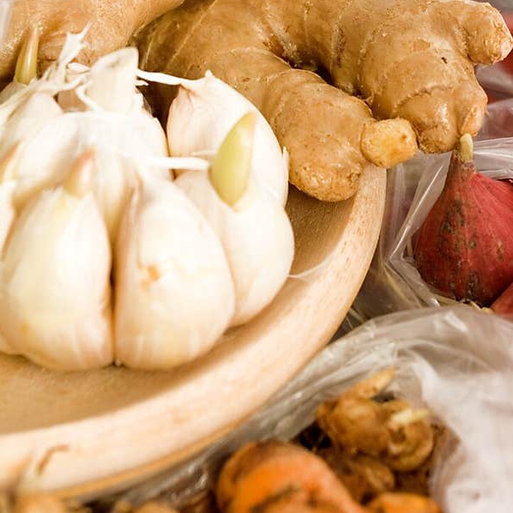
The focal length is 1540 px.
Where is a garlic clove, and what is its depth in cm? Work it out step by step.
Position in the image: (60, 278)
Opposite edges: (55, 368), (86, 151)
Apparent span = sqrt((86 - 55)**2 + (368 - 151)**2) = 219 px
Actual span ~ 3.7 cm
Distance = focal length * actual span / apparent span = 1540 * 3.7 / 219 = 26.0 cm
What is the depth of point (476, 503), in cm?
25.3
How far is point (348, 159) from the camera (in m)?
0.29
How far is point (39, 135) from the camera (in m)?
0.28
